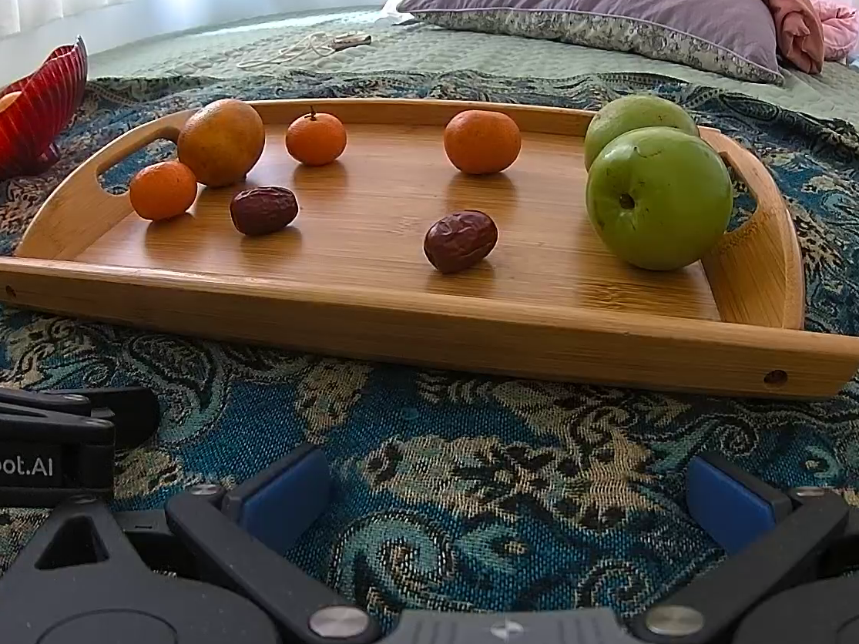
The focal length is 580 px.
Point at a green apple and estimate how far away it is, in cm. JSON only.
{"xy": [659, 194], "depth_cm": 19.7}
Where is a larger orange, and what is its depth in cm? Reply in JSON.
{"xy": [223, 138], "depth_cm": 26.2}
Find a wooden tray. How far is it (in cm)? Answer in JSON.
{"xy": [355, 298], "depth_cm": 17.0}
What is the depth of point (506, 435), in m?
0.16
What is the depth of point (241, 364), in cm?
18.0
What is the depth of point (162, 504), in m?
0.13
